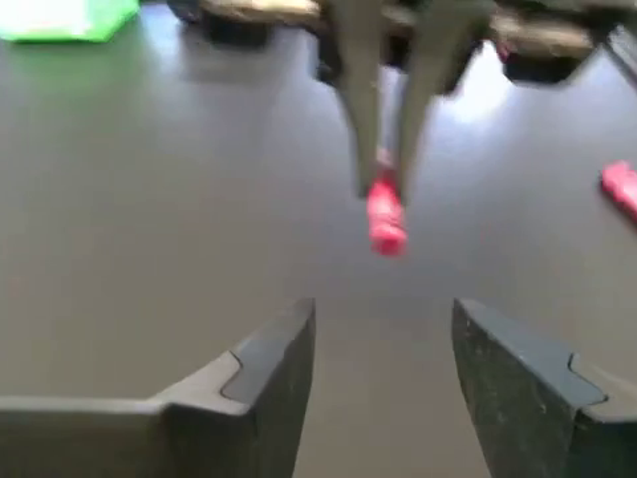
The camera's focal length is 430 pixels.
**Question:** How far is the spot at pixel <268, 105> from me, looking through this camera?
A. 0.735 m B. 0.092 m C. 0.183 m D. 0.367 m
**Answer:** D

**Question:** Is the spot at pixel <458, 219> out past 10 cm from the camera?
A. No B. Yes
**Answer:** B

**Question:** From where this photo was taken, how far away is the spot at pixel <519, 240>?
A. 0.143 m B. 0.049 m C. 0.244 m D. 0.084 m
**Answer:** C

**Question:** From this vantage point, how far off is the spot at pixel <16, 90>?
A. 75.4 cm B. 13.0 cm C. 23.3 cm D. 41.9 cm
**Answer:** D

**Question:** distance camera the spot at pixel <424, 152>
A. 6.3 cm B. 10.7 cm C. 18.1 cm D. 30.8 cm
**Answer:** D

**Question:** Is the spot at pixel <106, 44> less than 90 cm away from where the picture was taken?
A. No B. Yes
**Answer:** B

